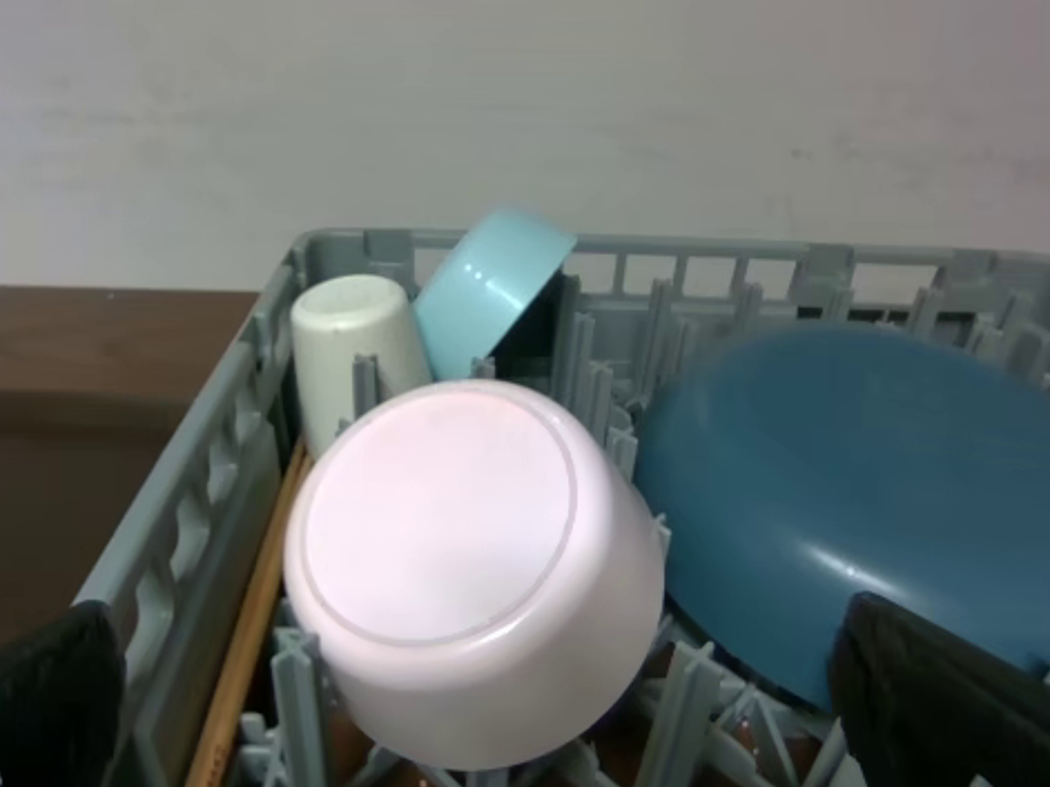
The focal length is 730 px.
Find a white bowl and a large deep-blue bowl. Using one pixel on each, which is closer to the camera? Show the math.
White bowl: pixel (473, 569), depth ≈ 18.0 cm
Large deep-blue bowl: pixel (863, 467), depth ≈ 26.1 cm
Comparison: 18.0 < 26.1
Answer: white bowl
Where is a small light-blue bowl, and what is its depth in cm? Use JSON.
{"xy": [502, 264], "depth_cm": 38.1}
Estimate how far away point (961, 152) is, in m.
0.56
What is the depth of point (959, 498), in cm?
24.6
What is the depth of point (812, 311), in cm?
48.9
